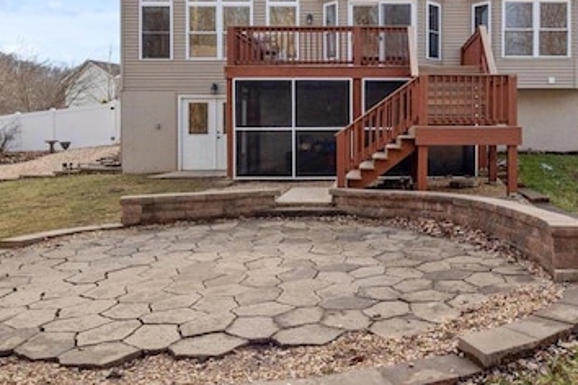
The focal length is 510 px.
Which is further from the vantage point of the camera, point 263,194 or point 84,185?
point 84,185

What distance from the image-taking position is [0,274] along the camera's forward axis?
4.98 m

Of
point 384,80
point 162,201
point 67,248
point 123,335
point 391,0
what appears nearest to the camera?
point 123,335

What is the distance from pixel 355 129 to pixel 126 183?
5709 mm

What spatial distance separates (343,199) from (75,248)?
12.3 ft

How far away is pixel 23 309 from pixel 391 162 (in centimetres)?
593

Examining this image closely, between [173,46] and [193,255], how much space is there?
9.34 metres

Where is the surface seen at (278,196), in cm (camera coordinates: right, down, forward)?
(-17, 4, 815)

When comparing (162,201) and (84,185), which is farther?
(84,185)

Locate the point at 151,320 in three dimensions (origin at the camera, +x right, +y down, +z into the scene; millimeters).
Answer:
(-974, 885, 3709)

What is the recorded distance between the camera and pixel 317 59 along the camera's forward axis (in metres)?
10.8

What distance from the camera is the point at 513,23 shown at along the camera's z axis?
13417mm

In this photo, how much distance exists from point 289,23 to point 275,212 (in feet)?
25.3

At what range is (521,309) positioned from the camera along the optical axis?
148 inches

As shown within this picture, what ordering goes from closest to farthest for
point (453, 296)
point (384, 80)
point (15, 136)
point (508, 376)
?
1. point (508, 376)
2. point (453, 296)
3. point (384, 80)
4. point (15, 136)

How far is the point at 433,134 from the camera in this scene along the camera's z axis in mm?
8102

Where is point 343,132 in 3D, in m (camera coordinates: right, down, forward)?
(0.92, -1.04, 8.67)

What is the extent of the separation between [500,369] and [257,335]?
144 cm

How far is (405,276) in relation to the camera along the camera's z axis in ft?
15.3

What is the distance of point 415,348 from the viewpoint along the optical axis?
3200mm

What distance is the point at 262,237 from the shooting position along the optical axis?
6.36 meters

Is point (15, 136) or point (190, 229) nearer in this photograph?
point (190, 229)

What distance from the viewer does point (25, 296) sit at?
4.33m
